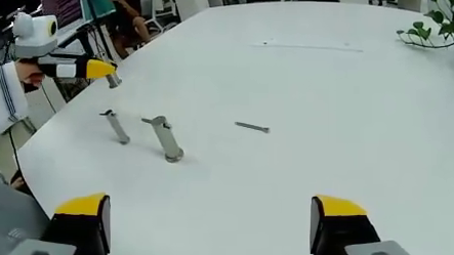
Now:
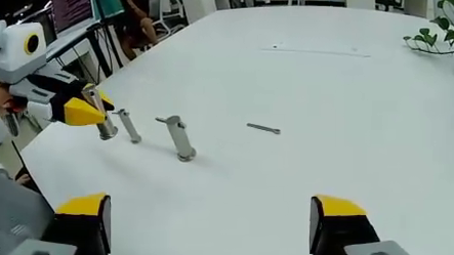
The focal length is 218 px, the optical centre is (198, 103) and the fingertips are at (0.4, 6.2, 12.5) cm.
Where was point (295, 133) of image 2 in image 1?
[285, 131]
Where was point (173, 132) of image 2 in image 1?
[159, 133]
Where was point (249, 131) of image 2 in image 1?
[238, 130]
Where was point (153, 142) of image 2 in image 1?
[140, 143]
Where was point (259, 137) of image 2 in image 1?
[249, 135]
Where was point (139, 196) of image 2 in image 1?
[131, 197]
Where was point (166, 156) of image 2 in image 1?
[154, 156]
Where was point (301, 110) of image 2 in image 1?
[292, 107]
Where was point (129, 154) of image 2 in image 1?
[118, 155]
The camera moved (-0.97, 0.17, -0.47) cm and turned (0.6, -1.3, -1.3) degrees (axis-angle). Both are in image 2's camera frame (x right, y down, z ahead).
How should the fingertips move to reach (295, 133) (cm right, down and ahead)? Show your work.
Same point in image 1: (285, 131)
Lens distortion: small
With the camera's turn undone = (285, 131) rotated by (-0.6, 1.3, 1.3) degrees = (290, 136)
Shift in x = 290 - 295 = -5 px, too small to triangulate
Estimated depth ~ 27.9 cm
Right of the camera ~ 13.4 cm
Down from the camera ~ 4.2 cm
From the fingertips = (right, down, depth) - fingertips = (13.4, 4.2, 27.9) - (0.4, 6.2, 12.5) = (13.0, -2.0, 15.4) cm
Is that point where the fingertips would close? no
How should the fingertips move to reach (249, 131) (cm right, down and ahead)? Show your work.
Same point in image 1: (238, 130)
Lens distortion: small
With the camera's turn undone = (238, 130) rotated by (-0.6, 1.3, 1.3) degrees = (243, 133)
Shift in x = 243 - 249 = -6 px, too small to triangulate
Estimated depth ~ 30.7 cm
Right of the camera ~ 7.3 cm
Down from the camera ~ 4.1 cm
From the fingertips = (right, down, depth) - fingertips = (7.3, 4.1, 30.7) - (0.4, 6.2, 12.5) = (6.9, -2.1, 18.2) cm
Is that point where the fingertips would close? no
